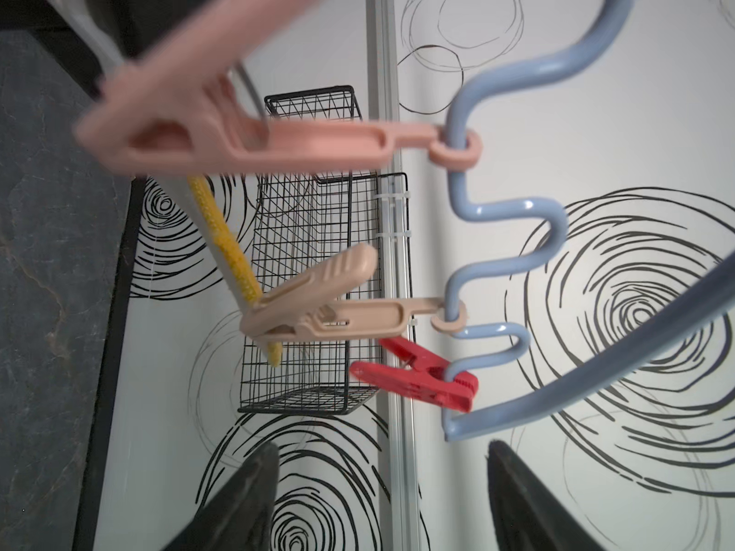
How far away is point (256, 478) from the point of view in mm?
78

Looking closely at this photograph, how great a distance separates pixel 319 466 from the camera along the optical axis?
1.319 ft

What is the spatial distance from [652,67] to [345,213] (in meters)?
0.45

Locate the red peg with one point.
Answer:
(422, 378)

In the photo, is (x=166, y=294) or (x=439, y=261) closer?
(x=439, y=261)

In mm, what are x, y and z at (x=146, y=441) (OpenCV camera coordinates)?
(-303, 214, 443)

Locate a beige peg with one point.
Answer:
(334, 310)

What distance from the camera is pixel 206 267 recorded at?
0.49m

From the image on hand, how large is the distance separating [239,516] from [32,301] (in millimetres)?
445

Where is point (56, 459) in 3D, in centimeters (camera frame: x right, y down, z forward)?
(-34.7, 19.3, 36.5)

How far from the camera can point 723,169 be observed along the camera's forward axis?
1.126ft

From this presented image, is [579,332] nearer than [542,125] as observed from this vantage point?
Yes

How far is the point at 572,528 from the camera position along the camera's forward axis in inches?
2.34

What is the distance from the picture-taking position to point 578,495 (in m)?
0.31

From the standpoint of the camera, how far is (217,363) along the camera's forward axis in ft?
1.51

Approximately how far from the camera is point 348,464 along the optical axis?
1.291ft

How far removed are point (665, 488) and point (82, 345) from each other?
0.67 metres

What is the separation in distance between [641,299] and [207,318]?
573mm

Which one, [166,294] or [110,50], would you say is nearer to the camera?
[110,50]
